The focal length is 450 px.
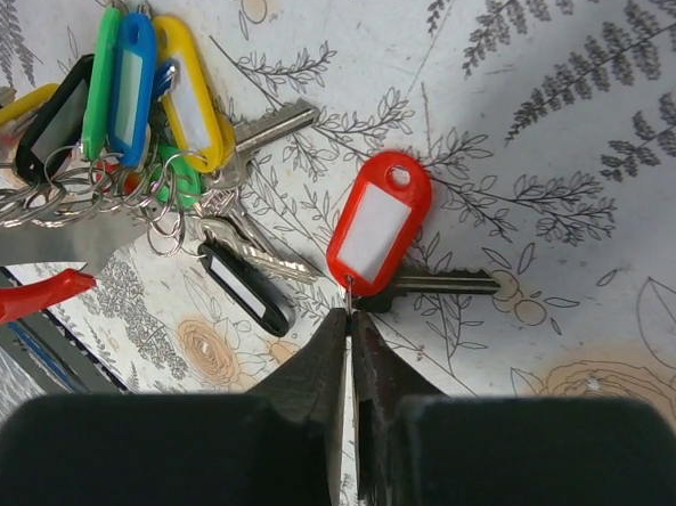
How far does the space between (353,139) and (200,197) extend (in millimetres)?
70

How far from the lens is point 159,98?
0.493 ft

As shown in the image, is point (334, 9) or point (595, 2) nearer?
point (595, 2)

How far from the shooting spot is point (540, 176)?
0.102 m

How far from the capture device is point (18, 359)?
383 mm

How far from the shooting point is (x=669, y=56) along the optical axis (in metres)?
0.081

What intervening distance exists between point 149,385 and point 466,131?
24.8cm

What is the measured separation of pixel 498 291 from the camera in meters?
0.121

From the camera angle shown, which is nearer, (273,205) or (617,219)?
(617,219)

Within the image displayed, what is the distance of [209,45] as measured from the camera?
13.7 cm

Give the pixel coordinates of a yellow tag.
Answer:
(188, 87)

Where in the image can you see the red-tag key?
[376,226]

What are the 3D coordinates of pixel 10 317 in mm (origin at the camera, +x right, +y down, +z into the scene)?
(-133, 26, 183)

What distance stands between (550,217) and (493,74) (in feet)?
0.117

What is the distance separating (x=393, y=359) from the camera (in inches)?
3.84

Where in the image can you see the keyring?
[51,195]

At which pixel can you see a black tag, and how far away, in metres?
[245,286], 0.166 metres

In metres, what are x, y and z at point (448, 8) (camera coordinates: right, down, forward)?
(0.024, -0.054, 0.098)

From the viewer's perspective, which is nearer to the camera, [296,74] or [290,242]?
[296,74]

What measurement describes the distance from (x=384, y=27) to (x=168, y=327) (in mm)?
181

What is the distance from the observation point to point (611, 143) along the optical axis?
92 mm
